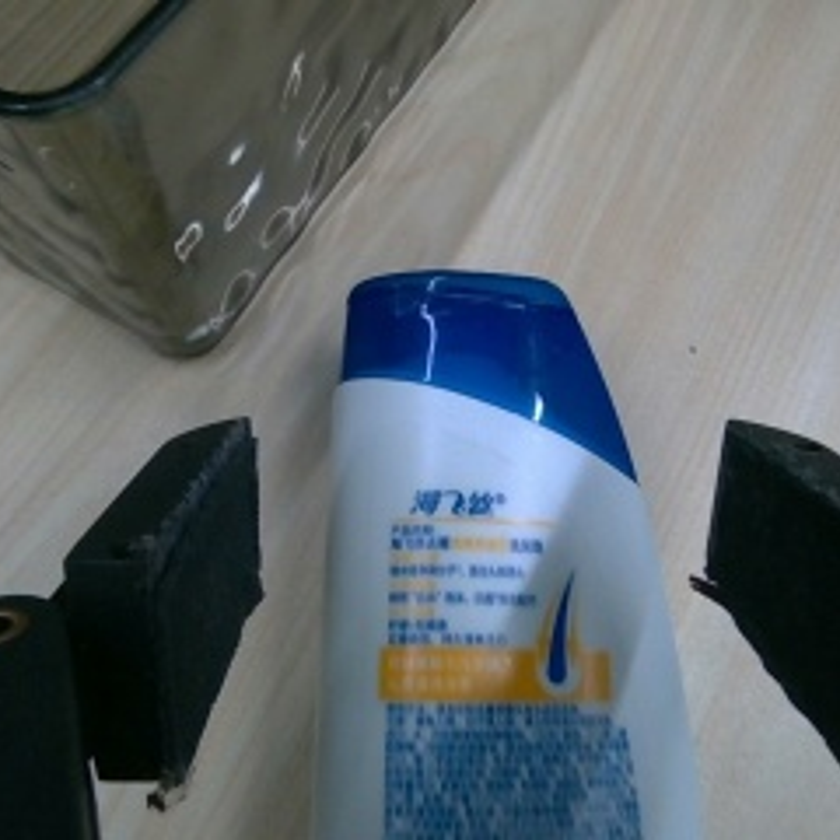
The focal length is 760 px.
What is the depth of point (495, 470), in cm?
11.9
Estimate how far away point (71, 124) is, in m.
0.09
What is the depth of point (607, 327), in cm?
16.8
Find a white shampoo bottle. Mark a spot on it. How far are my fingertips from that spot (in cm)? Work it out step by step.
Where the fingertips would meet: at (489, 463), depth: about 11.2 cm
White shampoo bottle: at (502, 645), depth: about 11.0 cm
Ahead = object depth - fingertip depth = 11.0 - 11.2 = -0.2 cm
Right of the fingertips: about 0.2 cm
Down from the fingertips: about 2.6 cm
Total distance = sqrt(ahead^2 + right^2 + down^2) = sqrt((-0.2)^2 + 0.2^2 + 2.6^2) = 2.6 cm
